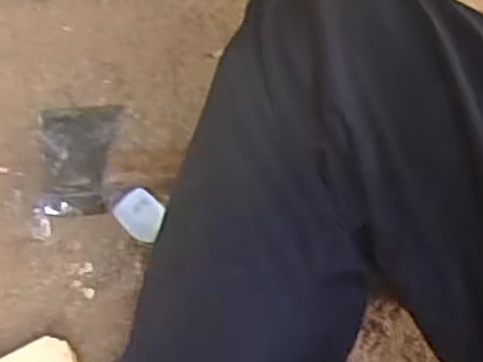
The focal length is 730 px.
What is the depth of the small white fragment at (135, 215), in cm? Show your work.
Opposite edges: (116, 201), (156, 240)
Real size ≈ 5.0 cm
Size in the image = √((156 − 116)² + (240 − 201)²) = 56 px
Depth = focal length × real size / size in the image = 730 × 5.0 / 56 = 65.2 cm
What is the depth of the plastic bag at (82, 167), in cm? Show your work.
Opposite edges: (83, 106), (82, 215)
Real size ≈ 10.1 cm
Size in the image = √((83 − 82)² + (215 − 106)²) = 109 px
Depth = focal length × real size / size in the image = 730 × 10.1 / 109 = 67.6 cm
